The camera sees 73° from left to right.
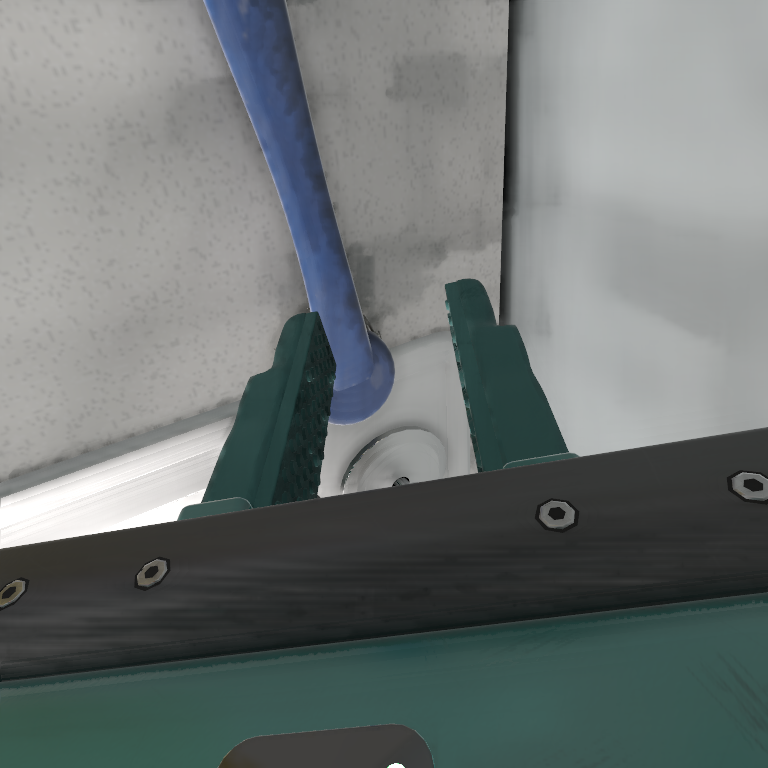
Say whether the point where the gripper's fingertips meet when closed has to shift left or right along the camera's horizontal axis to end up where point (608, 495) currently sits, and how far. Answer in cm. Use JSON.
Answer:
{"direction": "right", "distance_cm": 2.5}

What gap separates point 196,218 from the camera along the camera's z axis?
0.186m

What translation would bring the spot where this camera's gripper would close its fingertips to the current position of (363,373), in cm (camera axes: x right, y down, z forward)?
(-0.9, 1.3, 5.6)

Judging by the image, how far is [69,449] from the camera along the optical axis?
0.654ft

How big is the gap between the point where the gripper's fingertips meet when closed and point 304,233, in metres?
0.047

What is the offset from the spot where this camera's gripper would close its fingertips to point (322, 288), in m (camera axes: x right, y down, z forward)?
(-0.023, -0.016, 0.028)

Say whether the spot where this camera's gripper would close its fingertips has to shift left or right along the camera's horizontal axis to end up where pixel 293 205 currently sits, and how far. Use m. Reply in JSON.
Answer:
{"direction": "left", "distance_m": 0.031}

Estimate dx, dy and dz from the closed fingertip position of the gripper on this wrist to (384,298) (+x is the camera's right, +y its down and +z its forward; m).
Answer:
(-0.001, -0.023, 0.089)

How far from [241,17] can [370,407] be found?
13.8cm

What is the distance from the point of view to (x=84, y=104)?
0.157 metres

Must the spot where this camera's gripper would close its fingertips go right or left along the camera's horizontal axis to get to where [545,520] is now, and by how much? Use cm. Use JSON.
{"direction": "right", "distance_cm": 1.7}

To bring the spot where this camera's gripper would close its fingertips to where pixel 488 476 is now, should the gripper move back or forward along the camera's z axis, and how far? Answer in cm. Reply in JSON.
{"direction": "back", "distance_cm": 8.6}

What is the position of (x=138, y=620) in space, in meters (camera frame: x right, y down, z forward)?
(-0.029, 0.028, 0.060)

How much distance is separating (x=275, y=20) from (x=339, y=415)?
5.29 inches

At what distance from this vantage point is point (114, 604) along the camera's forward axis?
2.47 inches

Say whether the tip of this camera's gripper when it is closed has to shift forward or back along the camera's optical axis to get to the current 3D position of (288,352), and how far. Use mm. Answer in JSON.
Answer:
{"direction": "back", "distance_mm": 21}

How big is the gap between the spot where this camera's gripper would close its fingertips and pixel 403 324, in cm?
10.2

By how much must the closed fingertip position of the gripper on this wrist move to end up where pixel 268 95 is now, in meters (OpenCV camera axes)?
(-0.036, -0.070, 0.002)

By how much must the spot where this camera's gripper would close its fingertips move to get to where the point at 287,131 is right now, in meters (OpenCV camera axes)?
(-0.031, -0.061, 0.007)
